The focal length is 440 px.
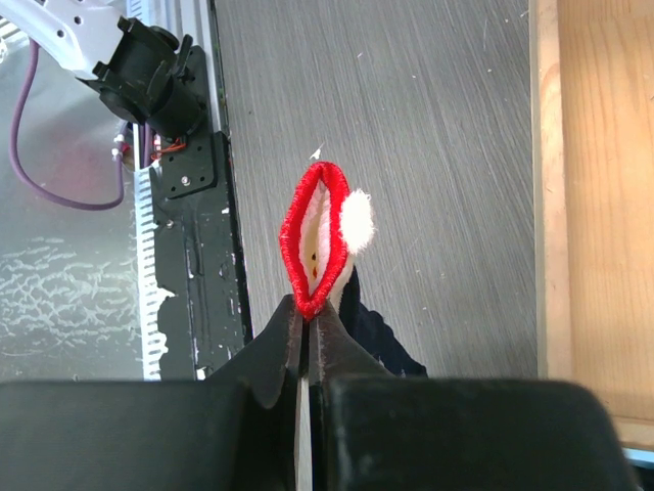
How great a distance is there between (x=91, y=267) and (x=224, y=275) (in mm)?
190

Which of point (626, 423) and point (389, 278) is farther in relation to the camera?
point (389, 278)

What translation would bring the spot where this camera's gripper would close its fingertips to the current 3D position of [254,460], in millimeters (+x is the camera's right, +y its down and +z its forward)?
(0, 4, -100)

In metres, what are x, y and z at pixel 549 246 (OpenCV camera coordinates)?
(0.166, 0.000, 0.333)

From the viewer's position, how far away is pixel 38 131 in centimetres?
63.1

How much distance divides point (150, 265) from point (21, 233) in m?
0.233

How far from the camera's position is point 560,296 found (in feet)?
1.060

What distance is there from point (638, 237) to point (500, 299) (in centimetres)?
11.5

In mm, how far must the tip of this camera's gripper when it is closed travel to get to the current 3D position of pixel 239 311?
323

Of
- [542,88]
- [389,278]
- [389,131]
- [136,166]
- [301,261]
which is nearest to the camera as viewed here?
[301,261]

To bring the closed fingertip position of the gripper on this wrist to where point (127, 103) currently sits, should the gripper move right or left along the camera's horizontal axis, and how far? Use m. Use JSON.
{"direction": "left", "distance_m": 0.187}

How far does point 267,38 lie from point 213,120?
0.121 m

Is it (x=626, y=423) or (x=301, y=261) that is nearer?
(x=301, y=261)

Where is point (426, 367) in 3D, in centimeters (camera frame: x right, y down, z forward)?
(8.7, 10.7, 38.7)

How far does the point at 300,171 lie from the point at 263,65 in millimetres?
153

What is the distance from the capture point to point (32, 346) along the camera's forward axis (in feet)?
1.758

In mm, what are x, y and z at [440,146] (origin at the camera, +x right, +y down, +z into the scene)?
(110, -96, 434)

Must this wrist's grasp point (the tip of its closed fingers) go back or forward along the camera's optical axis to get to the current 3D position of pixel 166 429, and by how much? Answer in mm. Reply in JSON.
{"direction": "back", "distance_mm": 118}

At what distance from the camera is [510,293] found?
38.2 centimetres

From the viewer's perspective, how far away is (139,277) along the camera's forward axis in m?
0.508

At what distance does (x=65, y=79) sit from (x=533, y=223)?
0.659 meters

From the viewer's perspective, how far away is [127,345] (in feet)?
1.612

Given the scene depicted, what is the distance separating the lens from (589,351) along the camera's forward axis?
1.144 ft

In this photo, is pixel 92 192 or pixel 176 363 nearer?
pixel 176 363

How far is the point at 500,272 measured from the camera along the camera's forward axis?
0.388m

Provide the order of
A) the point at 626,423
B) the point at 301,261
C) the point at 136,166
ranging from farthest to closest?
the point at 136,166, the point at 626,423, the point at 301,261

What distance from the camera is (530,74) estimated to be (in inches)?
16.59
